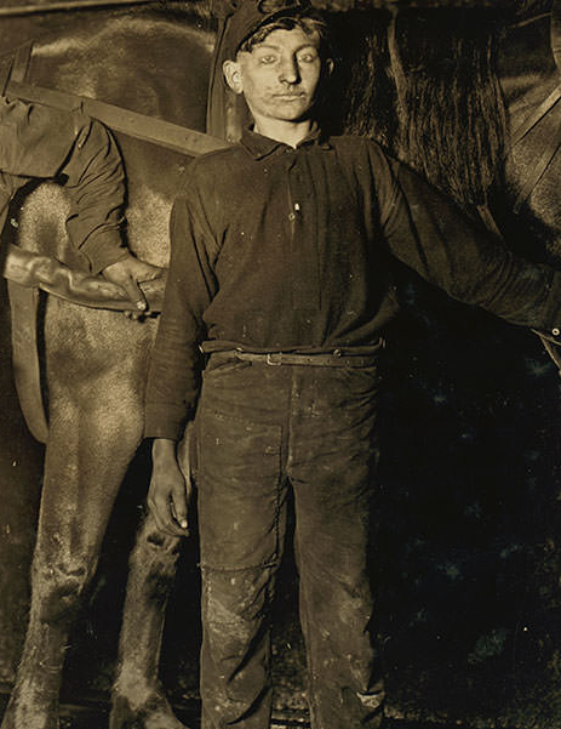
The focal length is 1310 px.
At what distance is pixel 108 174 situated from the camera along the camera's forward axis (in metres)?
3.79

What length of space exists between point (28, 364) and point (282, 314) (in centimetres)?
108

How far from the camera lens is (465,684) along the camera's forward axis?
15.0ft

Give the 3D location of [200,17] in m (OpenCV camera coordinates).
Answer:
(-0.25, -1.11, 4.12)

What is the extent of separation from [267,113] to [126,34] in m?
0.93

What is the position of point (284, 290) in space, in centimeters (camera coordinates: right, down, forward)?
(1, -19, 335)

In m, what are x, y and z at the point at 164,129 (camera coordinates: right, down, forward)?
(-0.35, -0.71, 3.92)

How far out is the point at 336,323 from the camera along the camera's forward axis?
336cm

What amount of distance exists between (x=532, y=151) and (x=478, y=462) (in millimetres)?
1132

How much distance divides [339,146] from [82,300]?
95cm

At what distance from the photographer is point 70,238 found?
389 centimetres

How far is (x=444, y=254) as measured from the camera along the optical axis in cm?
348

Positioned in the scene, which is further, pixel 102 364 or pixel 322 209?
pixel 102 364

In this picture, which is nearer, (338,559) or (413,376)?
(338,559)

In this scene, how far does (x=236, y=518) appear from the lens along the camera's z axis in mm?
3423

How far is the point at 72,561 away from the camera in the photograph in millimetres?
4058

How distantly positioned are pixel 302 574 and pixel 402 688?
125 centimetres

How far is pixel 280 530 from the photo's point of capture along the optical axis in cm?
347

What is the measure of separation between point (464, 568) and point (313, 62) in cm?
195

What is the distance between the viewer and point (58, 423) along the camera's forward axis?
406cm

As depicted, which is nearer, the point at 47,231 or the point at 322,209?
the point at 322,209
